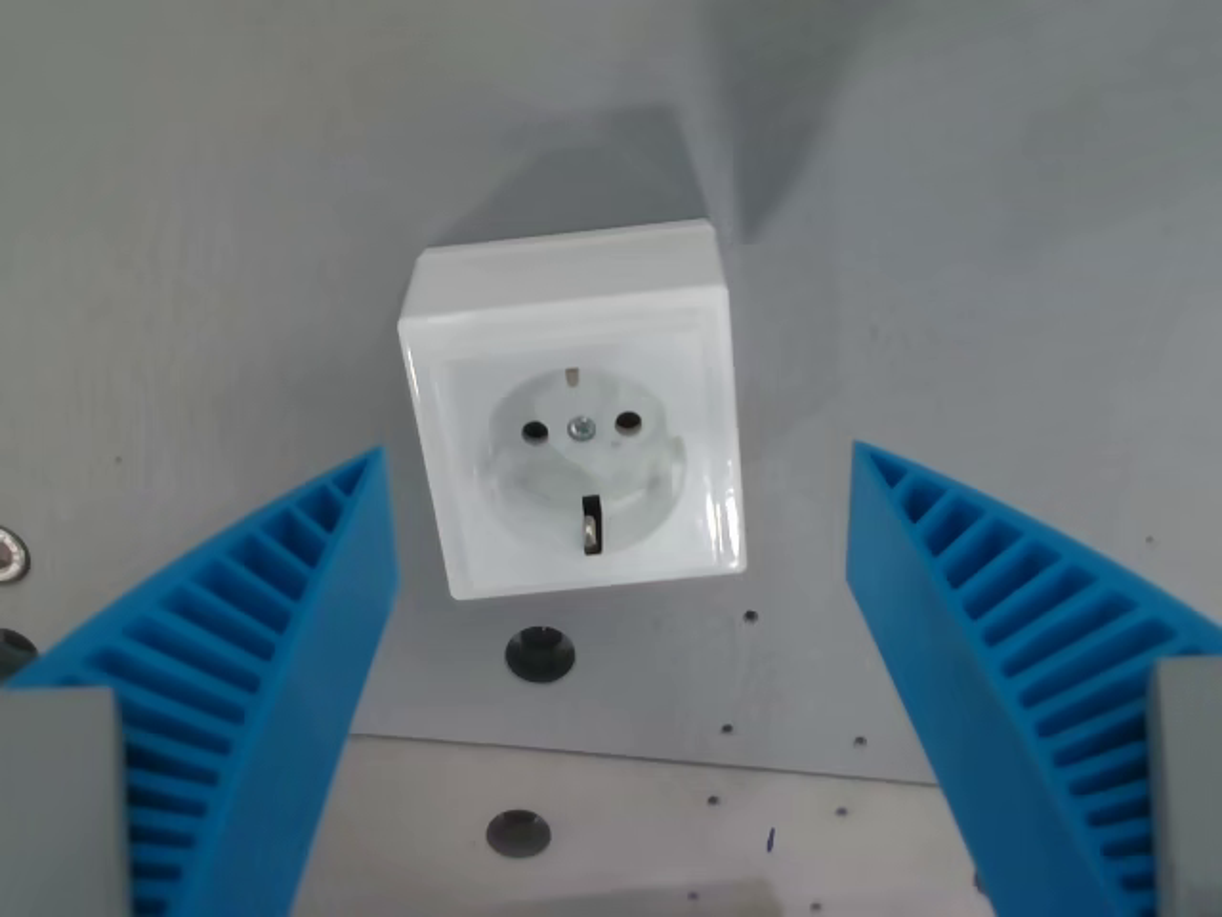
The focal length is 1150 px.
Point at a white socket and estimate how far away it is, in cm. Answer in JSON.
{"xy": [569, 358], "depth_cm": 21.2}
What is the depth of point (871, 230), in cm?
25.1
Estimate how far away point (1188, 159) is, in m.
0.245
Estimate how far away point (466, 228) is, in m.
0.250
